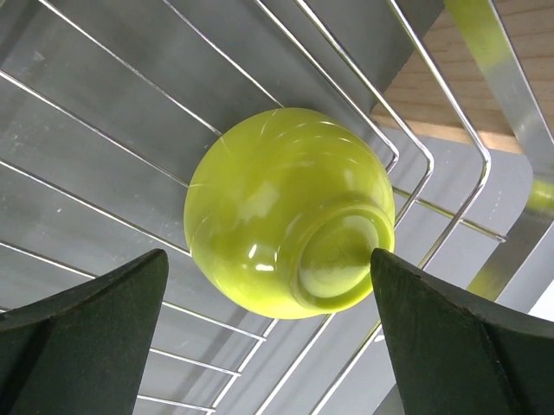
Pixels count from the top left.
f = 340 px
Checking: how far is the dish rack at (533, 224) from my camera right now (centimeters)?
About 15.4 centimeters
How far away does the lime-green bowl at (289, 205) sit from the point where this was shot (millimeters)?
About 131 millimeters
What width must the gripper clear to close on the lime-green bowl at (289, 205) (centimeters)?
About 8.8 centimeters
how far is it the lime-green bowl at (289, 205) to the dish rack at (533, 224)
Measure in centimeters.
About 11.6 centimeters
